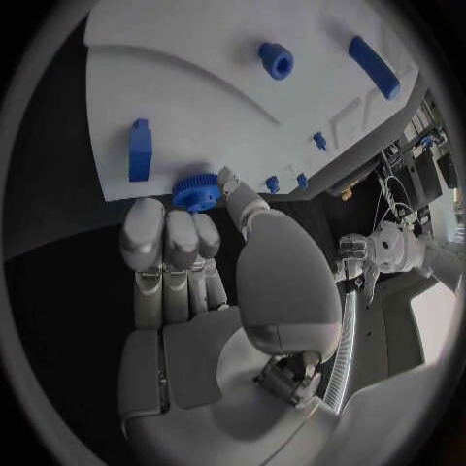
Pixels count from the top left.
Measured point to point, the upright blue block and the gear are 0.080 m apart.
The distance from the camera to the upright blue block is 0.054 m.
In real life, the upright blue block is about 0.033 m long.
